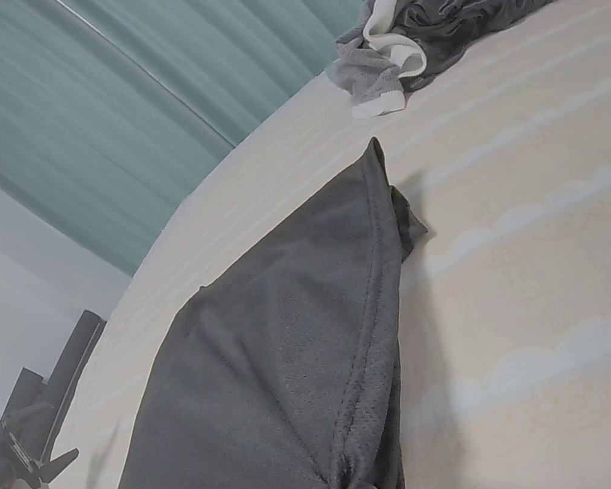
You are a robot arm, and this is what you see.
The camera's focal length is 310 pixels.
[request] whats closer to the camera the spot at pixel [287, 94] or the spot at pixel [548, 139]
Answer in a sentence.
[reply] That would be the spot at pixel [548, 139].
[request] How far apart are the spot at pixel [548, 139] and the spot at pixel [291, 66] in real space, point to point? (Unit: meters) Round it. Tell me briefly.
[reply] 1.6 metres or so.
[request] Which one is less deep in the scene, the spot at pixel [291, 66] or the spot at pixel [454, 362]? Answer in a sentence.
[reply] That's the spot at pixel [454, 362].
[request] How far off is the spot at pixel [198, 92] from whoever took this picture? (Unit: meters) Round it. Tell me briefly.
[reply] Looks like 1.6 metres.
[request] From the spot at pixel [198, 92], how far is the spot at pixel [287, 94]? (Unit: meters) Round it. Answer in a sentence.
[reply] I'd say 0.5 metres.
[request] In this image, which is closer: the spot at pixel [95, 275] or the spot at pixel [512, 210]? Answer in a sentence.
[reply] That's the spot at pixel [512, 210].
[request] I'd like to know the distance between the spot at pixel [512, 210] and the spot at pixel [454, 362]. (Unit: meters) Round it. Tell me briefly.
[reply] ~0.1 metres
